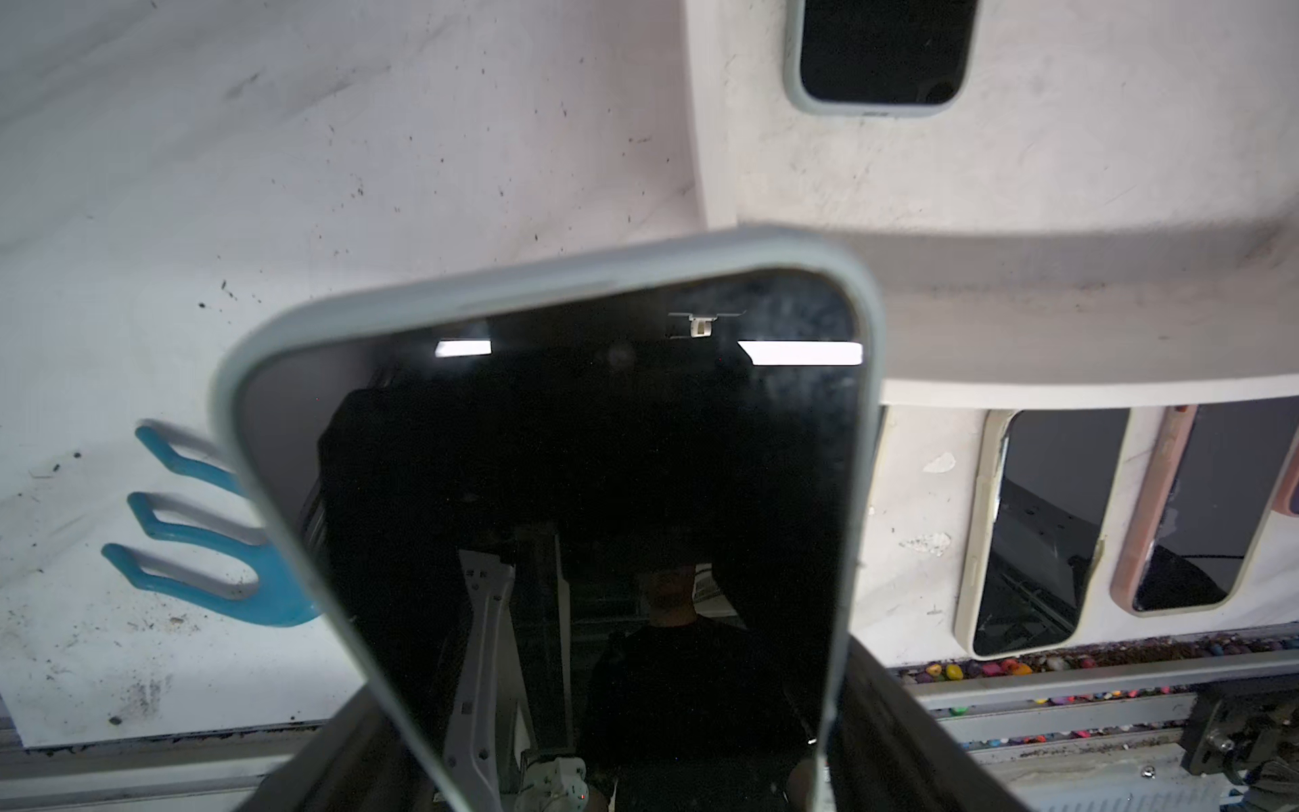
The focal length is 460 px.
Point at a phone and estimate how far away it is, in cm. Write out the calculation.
Pixel: (877, 57)
Edge pixels: (786, 57), (967, 57)
Apparent size = 967 - 786 = 181 px
True size: about 7.3 cm
Depth = focal length * true size / apparent size = 460 * 7.3 / 181 = 18.6 cm
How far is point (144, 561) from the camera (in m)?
0.21
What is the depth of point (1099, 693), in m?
0.31
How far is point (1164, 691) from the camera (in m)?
0.32
